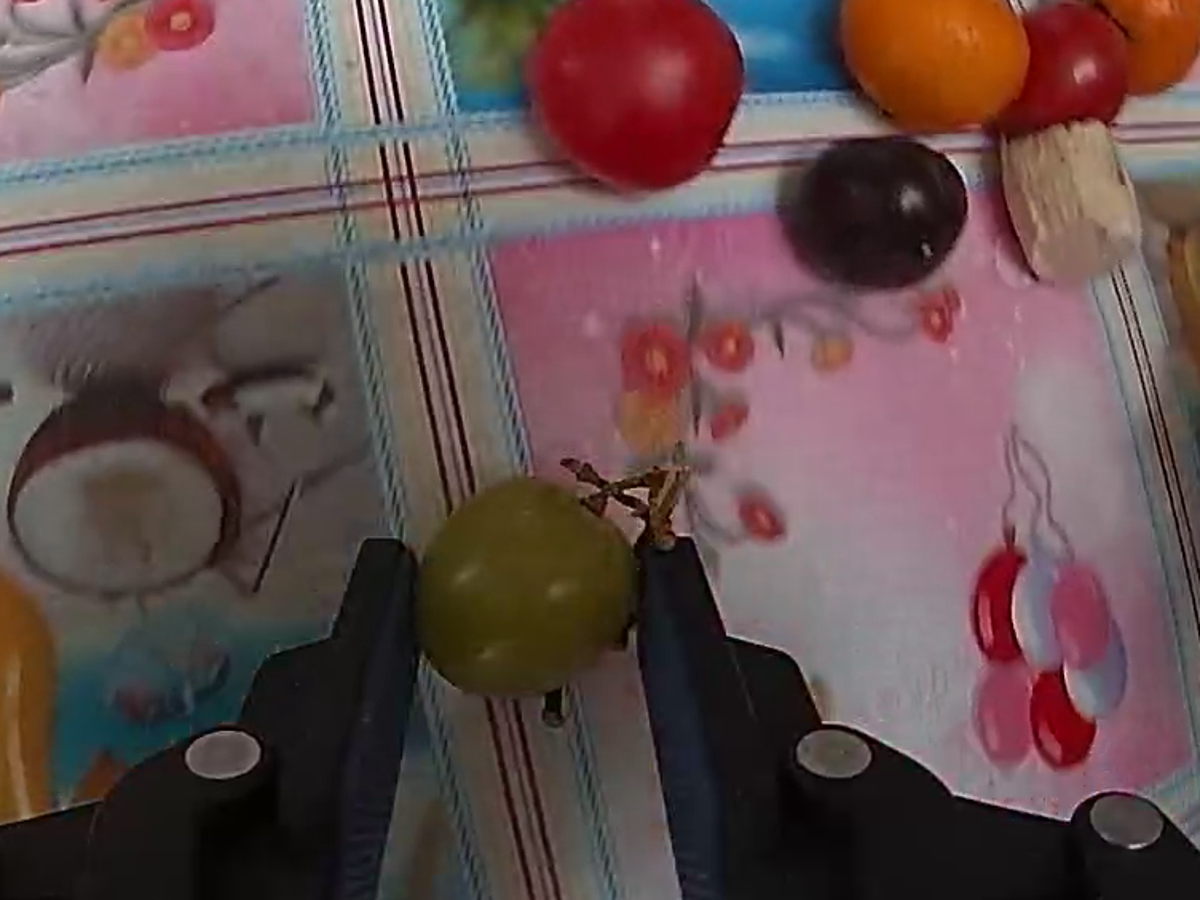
Input: Starting at the smaller tomato @ x=1069, y=61 in the picture, which direction, right or left, leads horizontally to the green fruit @ x=527, y=603?
Output: Left
Input: Someone named the side of the smaller tomato @ x=1069, y=61 that the green fruit @ x=527, y=603 is on and got it wrong. Which side did they name, right or left?
Output: Right
Input: Would a camera move just long enough to touch the green fruit @ x=527, y=603 be too short to touch the smaller tomato @ x=1069, y=61?
Output: Yes
